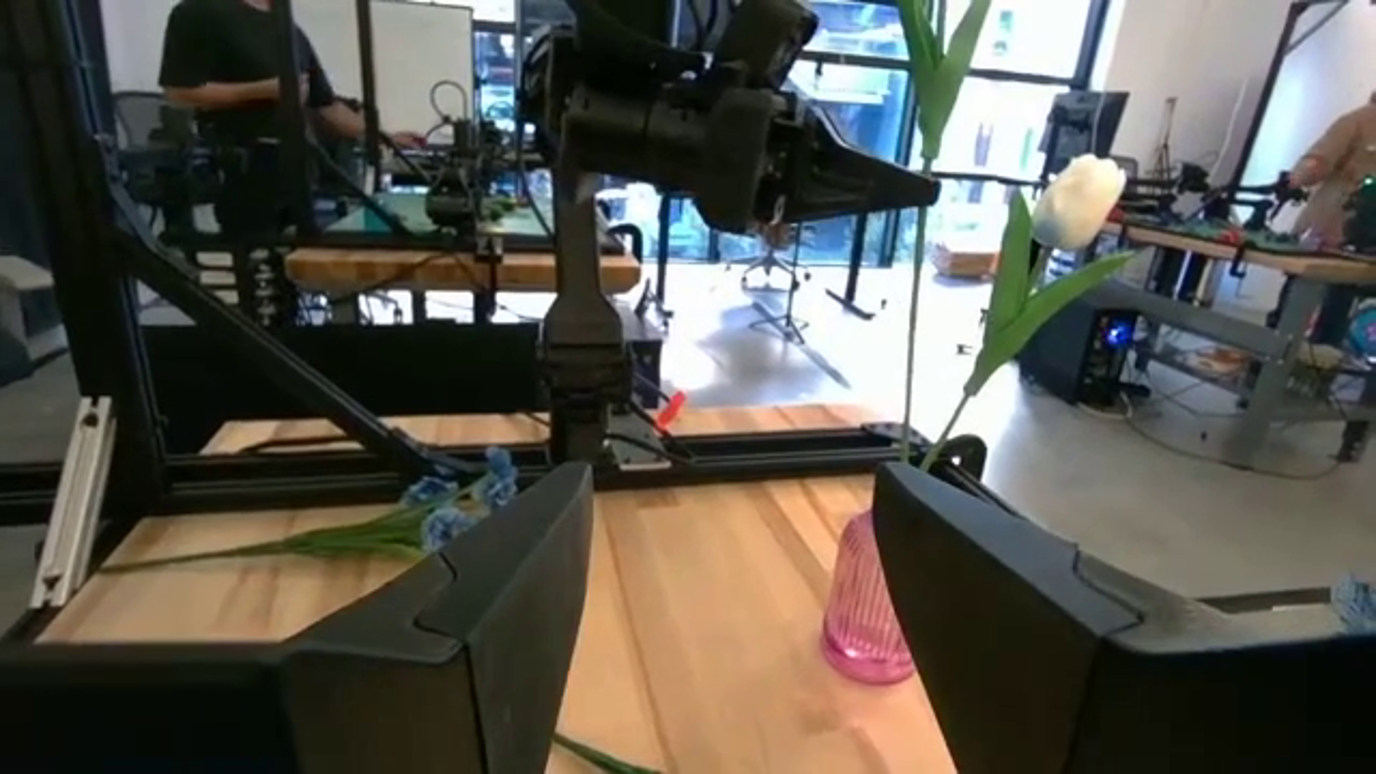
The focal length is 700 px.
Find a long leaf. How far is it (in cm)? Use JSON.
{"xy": [1071, 287], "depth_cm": 35.8}
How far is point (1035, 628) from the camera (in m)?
0.07
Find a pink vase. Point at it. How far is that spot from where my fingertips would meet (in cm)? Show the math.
Where the fingertips would meet: pixel (751, 498), depth ~ 10.9 cm
Pink vase: pixel (867, 654), depth ~ 44.7 cm
Forward = object depth - fingertip depth = 44.7 - 10.9 = 33.8 cm
Right of the fingertips ~ 10.7 cm
Down from the fingertips ~ 15.8 cm
Total distance = sqrt(forward**2 + right**2 + down**2) = sqrt(33.8**2 + 10.7**2 + 15.8**2) = 38.8 cm
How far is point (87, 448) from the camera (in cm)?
50.9
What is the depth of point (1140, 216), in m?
3.39
